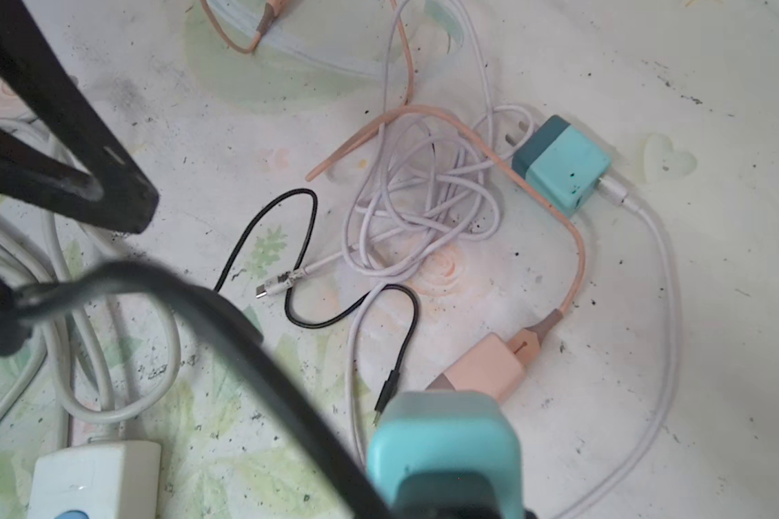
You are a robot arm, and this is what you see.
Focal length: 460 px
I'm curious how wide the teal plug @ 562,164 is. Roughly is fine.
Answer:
5cm
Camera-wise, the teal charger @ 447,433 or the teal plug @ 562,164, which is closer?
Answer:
the teal charger
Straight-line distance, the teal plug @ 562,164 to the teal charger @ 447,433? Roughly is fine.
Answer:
22cm
